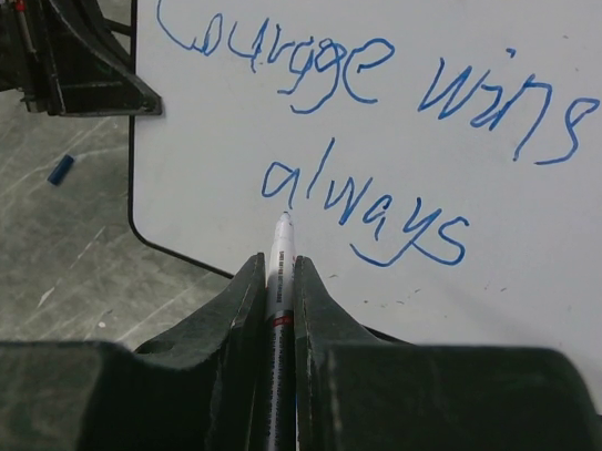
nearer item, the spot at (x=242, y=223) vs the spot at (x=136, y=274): The spot at (x=242, y=223).
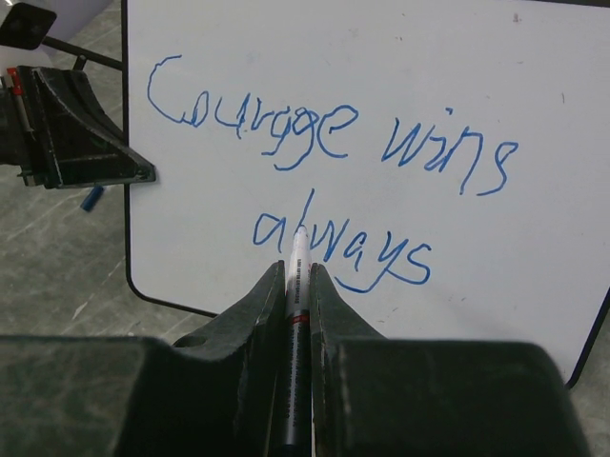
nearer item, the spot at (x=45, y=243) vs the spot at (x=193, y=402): The spot at (x=193, y=402).
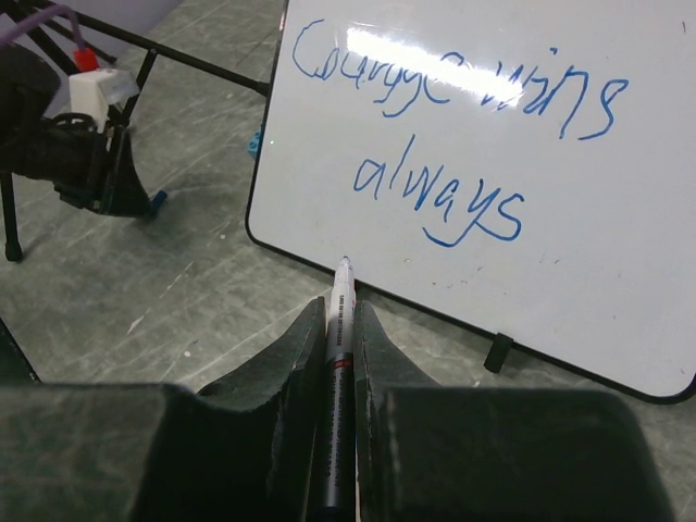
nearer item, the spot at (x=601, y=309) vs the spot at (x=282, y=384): The spot at (x=282, y=384).
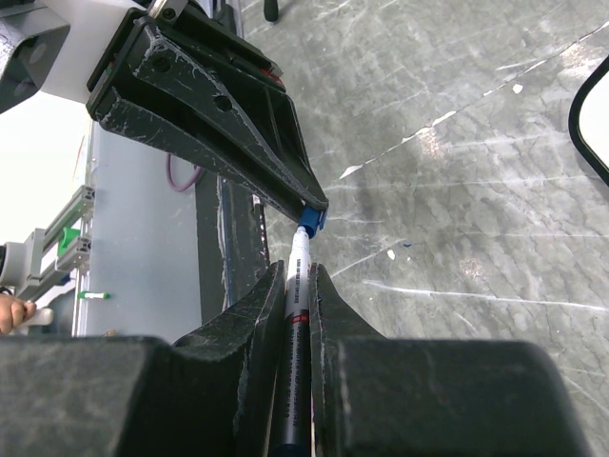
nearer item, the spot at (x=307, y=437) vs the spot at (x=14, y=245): The spot at (x=307, y=437).
